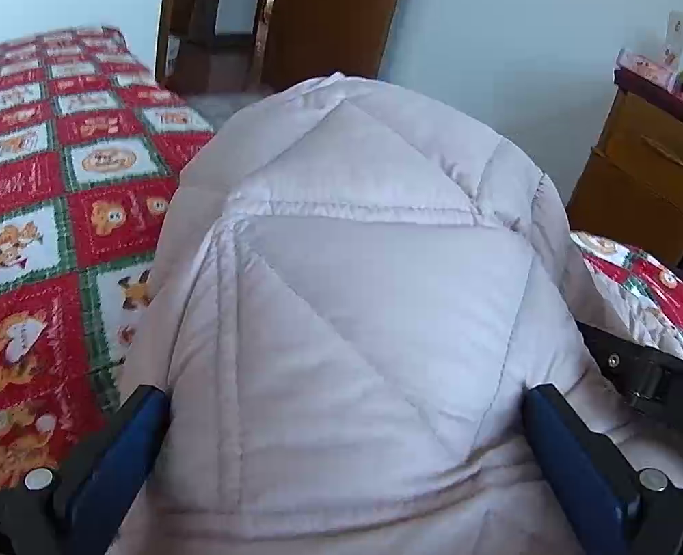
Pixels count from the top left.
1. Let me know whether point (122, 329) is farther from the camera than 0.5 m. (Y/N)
N
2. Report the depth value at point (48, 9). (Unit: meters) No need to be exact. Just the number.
1.23
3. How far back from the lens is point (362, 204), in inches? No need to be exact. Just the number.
5
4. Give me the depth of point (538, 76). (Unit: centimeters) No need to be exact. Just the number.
131
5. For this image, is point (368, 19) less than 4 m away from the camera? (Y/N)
Y
